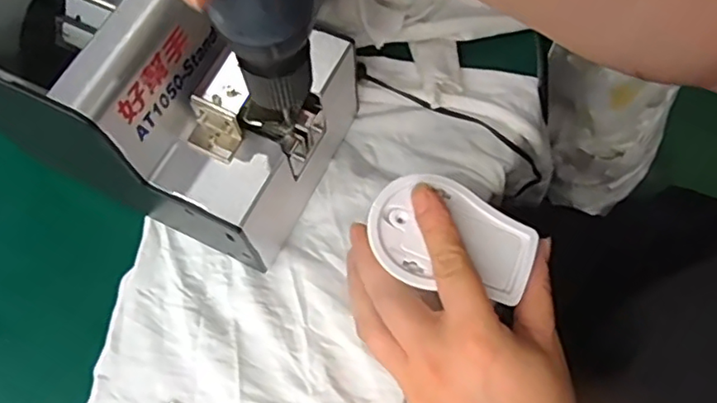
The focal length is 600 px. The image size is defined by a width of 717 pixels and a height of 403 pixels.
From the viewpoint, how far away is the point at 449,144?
1.294ft

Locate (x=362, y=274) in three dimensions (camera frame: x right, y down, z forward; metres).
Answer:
(0.002, 0.039, 0.324)

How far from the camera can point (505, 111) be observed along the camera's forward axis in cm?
39.5

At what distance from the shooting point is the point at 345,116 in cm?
40.4

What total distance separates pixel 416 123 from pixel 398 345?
0.517 feet

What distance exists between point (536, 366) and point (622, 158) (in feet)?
2.58

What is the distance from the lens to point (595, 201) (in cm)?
107.6

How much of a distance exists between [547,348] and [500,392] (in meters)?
0.04

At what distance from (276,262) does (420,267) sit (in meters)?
0.10

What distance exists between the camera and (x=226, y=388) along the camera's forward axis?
0.34 metres

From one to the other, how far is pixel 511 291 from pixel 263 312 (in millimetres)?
143

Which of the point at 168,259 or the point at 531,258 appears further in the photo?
the point at 168,259

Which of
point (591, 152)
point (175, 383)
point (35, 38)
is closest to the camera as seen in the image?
point (35, 38)

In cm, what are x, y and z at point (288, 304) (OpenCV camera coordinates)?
(-4.2, 6.1, 36.0)

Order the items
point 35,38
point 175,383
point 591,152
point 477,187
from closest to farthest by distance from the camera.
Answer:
point 35,38, point 175,383, point 477,187, point 591,152

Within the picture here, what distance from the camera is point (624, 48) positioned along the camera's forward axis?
28.8 centimetres

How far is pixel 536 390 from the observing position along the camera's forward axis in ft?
0.91

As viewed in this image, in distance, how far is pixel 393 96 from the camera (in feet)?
1.32

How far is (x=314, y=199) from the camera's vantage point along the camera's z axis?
1.246ft

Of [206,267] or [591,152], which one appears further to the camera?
[591,152]

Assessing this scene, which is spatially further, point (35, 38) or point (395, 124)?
point (395, 124)

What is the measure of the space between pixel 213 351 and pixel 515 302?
170 millimetres

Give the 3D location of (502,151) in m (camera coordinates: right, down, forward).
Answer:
(0.095, -0.033, 0.397)
